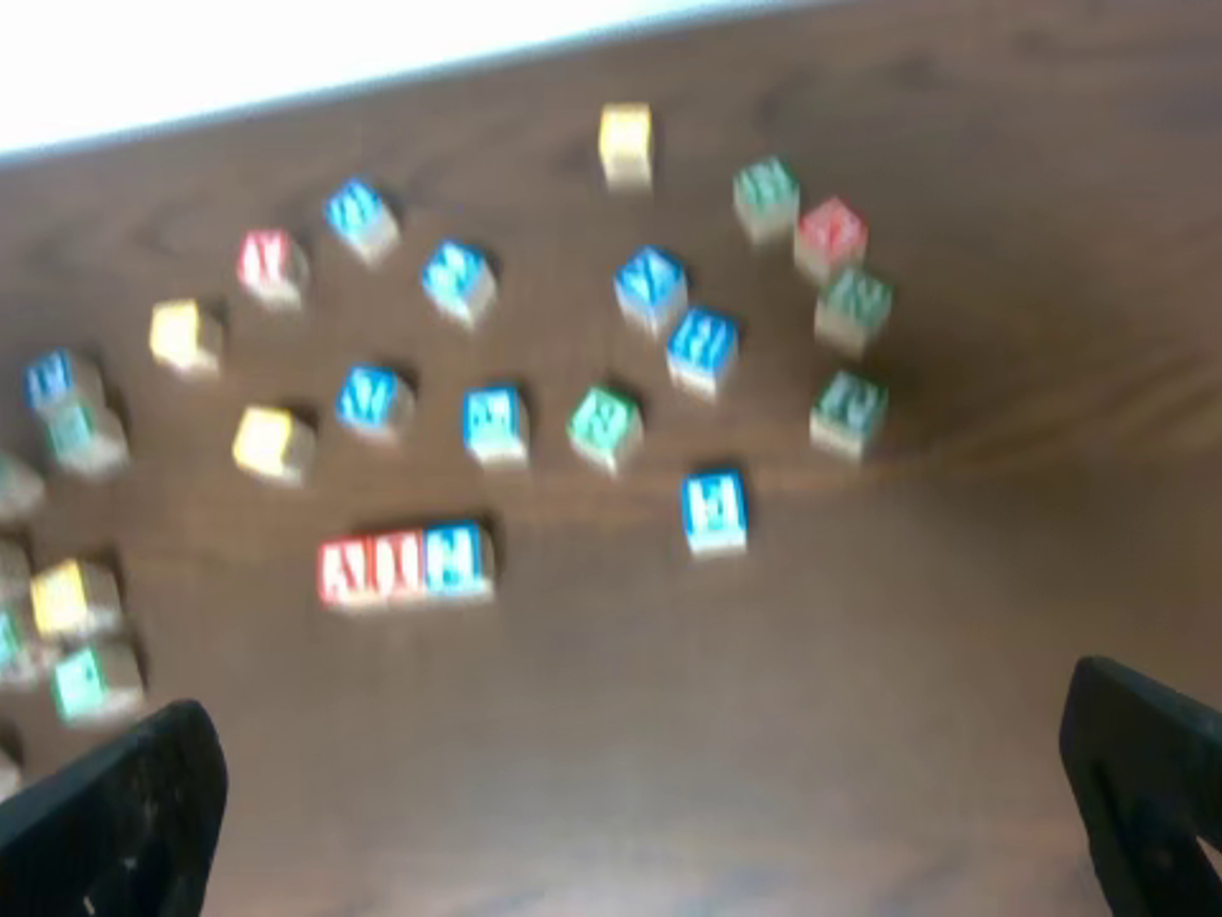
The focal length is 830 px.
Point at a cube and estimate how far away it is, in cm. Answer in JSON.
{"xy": [849, 408], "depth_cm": 42.6}
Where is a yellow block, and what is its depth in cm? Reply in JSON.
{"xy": [57, 587], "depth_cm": 46.8}
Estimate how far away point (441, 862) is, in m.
0.41
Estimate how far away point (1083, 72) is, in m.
0.50
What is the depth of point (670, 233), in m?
0.51
